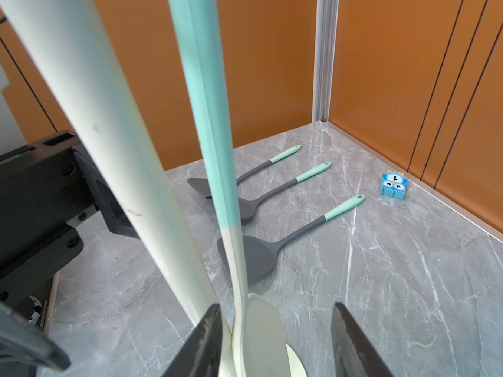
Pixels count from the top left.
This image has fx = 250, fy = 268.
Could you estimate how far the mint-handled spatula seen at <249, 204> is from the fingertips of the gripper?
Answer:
~44.2 cm
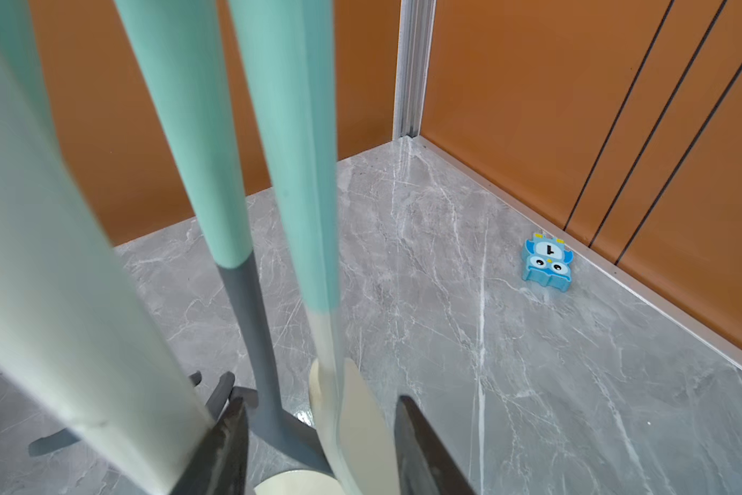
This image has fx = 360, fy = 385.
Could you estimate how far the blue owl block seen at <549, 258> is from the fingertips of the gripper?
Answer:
~45.0 cm
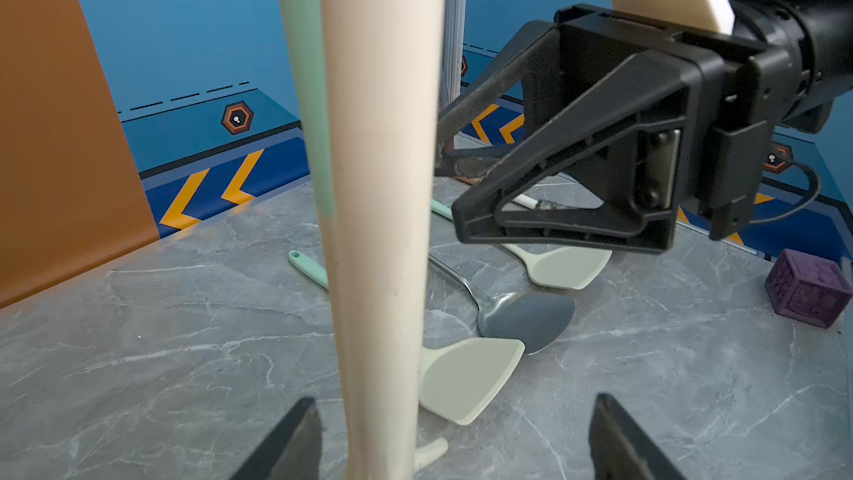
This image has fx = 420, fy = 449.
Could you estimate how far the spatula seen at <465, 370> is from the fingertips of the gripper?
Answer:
~33.2 cm
